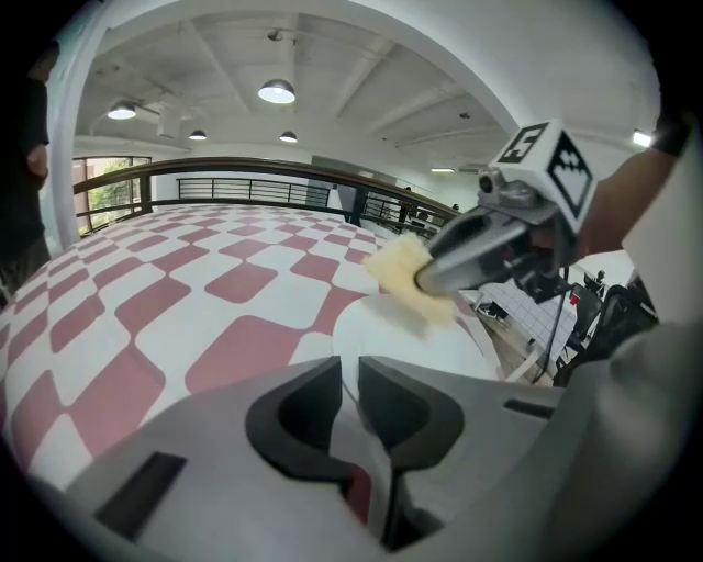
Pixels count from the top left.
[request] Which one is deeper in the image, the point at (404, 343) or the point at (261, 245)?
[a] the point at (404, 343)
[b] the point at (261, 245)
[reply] b
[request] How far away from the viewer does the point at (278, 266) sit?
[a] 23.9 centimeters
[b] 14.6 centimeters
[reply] a
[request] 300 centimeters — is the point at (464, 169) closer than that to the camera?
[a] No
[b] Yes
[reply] a
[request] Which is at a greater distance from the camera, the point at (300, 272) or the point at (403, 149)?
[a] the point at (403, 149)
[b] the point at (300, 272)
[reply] a
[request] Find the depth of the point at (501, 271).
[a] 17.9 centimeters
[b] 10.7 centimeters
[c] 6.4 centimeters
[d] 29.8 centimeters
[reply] b
